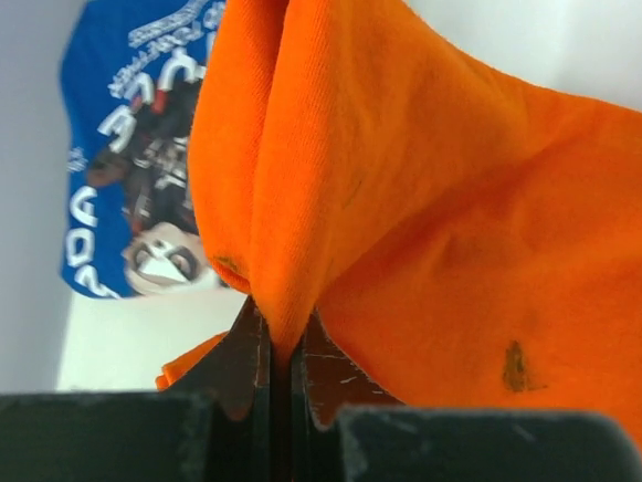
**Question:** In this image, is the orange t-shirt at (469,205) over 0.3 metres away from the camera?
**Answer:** no

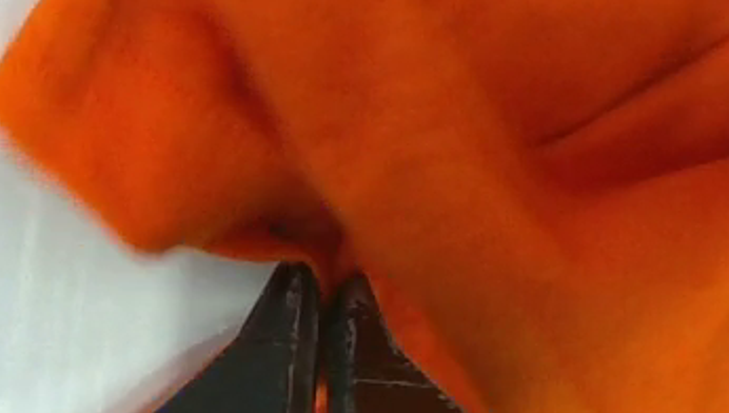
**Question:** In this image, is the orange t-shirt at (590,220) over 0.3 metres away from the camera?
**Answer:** no

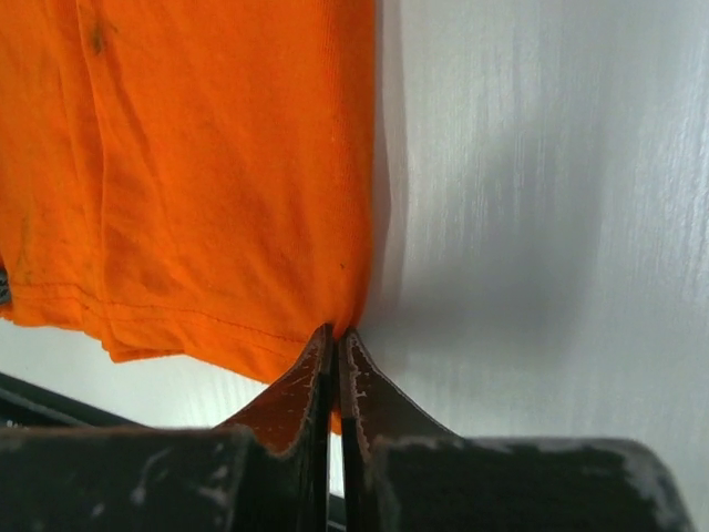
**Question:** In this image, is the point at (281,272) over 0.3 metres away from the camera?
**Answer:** no

